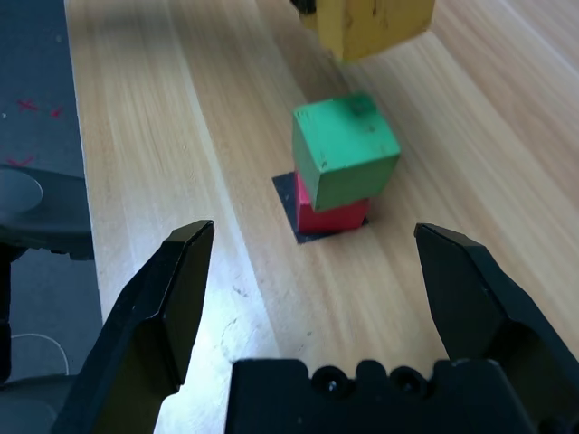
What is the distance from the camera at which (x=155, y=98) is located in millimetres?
292

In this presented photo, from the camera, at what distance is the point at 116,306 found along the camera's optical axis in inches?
3.15

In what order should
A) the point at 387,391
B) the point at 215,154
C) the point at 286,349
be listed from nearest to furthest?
1. the point at 387,391
2. the point at 286,349
3. the point at 215,154

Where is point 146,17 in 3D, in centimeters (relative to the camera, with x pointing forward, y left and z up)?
(34.0, 13.3, 19.1)

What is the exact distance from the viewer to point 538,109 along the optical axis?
287mm

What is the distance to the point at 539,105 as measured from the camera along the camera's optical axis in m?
0.289

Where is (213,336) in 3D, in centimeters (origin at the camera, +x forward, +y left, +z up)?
(20.9, 4.1, -7.1)

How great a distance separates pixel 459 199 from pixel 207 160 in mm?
184

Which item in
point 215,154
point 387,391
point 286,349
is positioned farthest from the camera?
point 215,154

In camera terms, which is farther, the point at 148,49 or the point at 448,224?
the point at 148,49

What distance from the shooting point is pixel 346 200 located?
195mm

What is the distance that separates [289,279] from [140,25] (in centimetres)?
28.3

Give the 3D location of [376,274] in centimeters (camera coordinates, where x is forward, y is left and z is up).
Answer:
(22.7, -5.9, -3.7)

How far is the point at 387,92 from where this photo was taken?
0.976ft

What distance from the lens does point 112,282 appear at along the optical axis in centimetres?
21.9

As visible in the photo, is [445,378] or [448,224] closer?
[445,378]

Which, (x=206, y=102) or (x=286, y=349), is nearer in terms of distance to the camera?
(x=286, y=349)

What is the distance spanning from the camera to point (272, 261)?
0.230 metres

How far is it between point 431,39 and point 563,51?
4.57 inches

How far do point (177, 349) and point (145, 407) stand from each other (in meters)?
0.015

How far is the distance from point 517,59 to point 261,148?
247 mm

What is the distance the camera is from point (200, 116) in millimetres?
284

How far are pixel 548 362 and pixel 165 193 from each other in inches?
9.09
